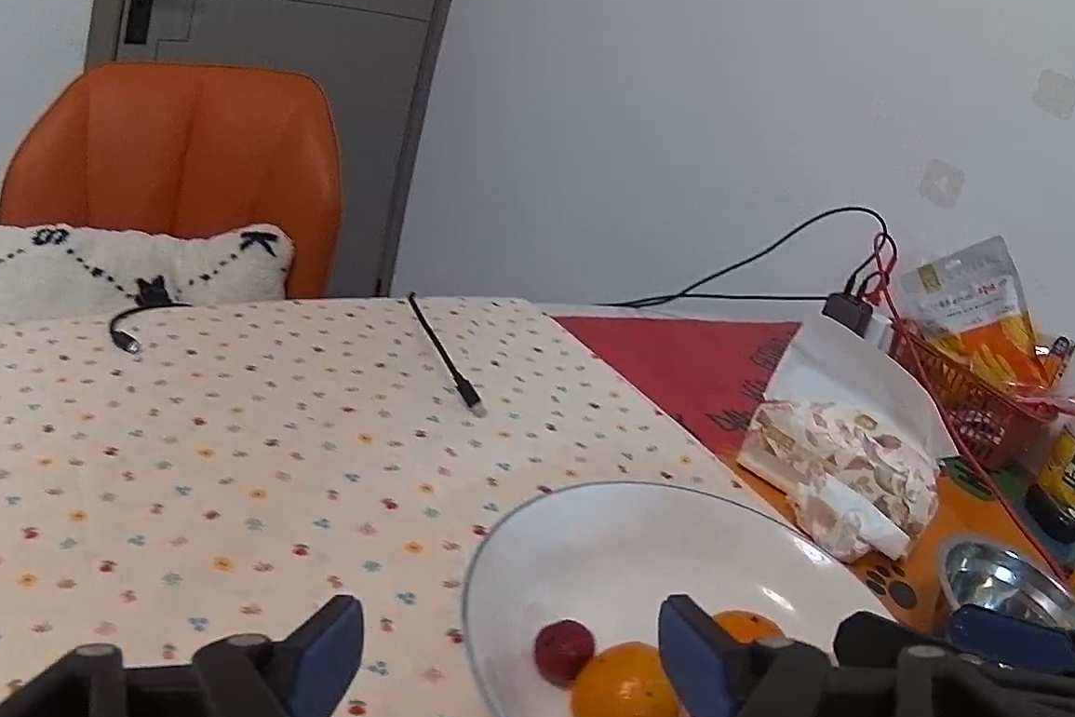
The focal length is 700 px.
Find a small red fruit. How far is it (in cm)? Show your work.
Position in the image: (564, 649)
Endpoints: (541, 676), (581, 623)
Span in pixels = √((581 − 541)² + (676 − 623)²) = 66 px
Real span ≈ 2.5 cm
Distance = focal length × real span ÷ span in pixels = 700 × 2.5 ÷ 66 = 26.5 cm
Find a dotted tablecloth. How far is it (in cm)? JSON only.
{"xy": [57, 475], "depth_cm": 28.6}
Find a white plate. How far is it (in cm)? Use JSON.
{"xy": [597, 540], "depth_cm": 31.3}
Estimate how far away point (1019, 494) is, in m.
0.578
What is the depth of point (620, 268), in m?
1.194
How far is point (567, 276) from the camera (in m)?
1.307
